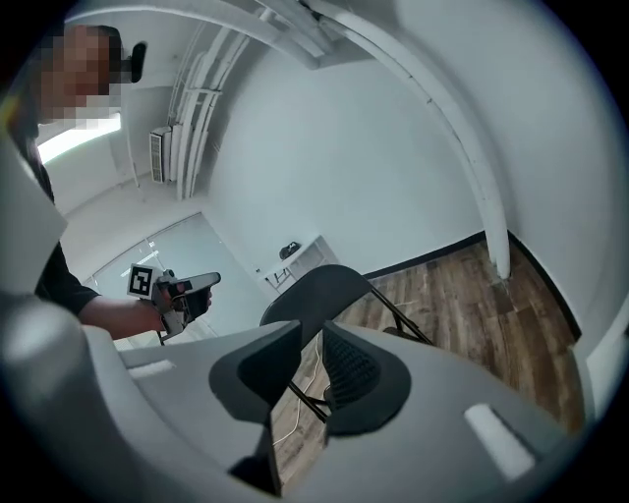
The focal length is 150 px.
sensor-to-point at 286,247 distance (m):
2.0
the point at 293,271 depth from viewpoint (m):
2.3
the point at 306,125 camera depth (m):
1.1
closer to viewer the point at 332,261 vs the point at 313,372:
point at 313,372
